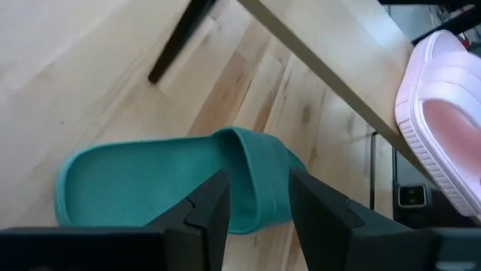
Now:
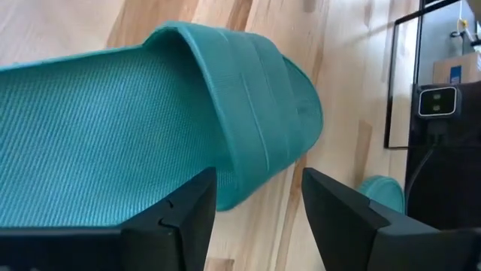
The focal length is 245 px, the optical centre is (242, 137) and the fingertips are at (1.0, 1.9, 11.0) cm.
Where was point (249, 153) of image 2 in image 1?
[265, 201]
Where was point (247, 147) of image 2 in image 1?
[264, 197]
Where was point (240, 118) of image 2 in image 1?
[262, 176]
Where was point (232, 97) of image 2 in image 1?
[259, 165]
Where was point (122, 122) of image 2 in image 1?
[195, 174]
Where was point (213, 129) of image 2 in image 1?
[243, 185]
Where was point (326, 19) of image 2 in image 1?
[318, 128]
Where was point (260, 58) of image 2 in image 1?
[274, 147]
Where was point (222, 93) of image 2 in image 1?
[253, 163]
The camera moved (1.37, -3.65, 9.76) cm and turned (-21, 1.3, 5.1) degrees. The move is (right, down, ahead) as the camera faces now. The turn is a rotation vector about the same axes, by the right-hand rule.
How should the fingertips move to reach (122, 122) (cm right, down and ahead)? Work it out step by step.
Match in image 1: (195, 174)
Lens distortion: small
Corrected for the turn = (195, 174) rotated by (21, -1.3, -5.1) degrees = (188, 88)
Shift in x = 188 − 122 = 66 px
Pixels from centre = 188 − 242 = -54 px
Depth = (focal length × move right − pixels from centre × move ahead) / shift = (245 × 1.37 − (-54) × 9.76) / 66 = (335.65 − (-527.04)) / 66 = 862.69 / 66 = 13.1 cm
Right of the camera = (x − centre x) × depth / focal length = (122 − 242) × 13.1 / 245 = -6.4 cm
Down from the camera = (y − centre y) × depth / focal length = (122 − 137) × 13.1 / 245 = -0.8 cm
From the fingertips = (right, down, depth) − fingertips = (-6.4, -0.8, 13.1) − (1.0, 1.9, 11.0) = (-7.4, -2.7, 2.1) cm
Between the fingers? no
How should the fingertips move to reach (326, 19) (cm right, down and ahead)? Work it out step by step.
Match in image 1: (318, 128)
Lens distortion: small
Corrected for the turn = (318, 128) rotated by (21, -1.3, -5.1) degrees = (313, 26)
Shift in x = 313 − 326 = -13 px
Pixels from centre = 313 − 242 = 71 px
Depth = (focal length × move right − pixels from centre × move ahead) / shift = (245 × 1.37 − 71 × 9.76) / (-13) = (335.65 − 692.96) / (-13) = -357.31 / (-13) = 27.5 cm
Right of the camera ≈ 9.6 cm
Down from the camera ≈ -13.4 cm
From the fingertips = (right, down, depth) − fingertips = (9.6, -13.4, 27.5) − (1.0, 1.9, 11.0) = (8.6, -15.3, 16.5) cm
Between the fingers? no
